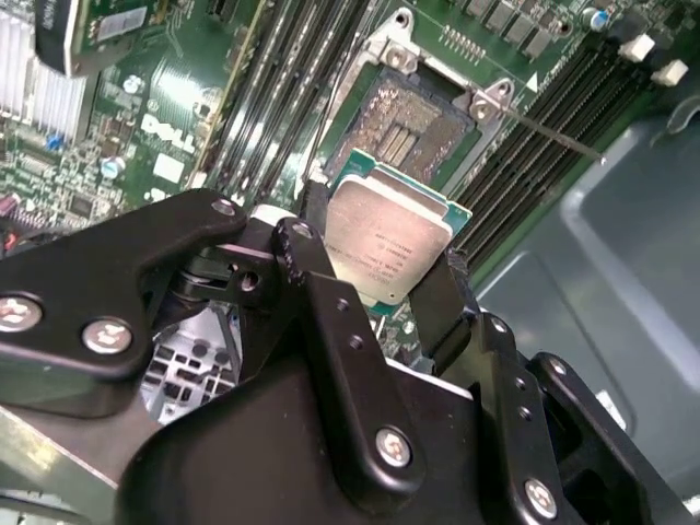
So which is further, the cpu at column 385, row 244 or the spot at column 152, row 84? The spot at column 152, row 84
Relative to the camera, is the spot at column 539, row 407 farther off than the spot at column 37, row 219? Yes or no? No
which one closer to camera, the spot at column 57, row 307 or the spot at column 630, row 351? The spot at column 57, row 307
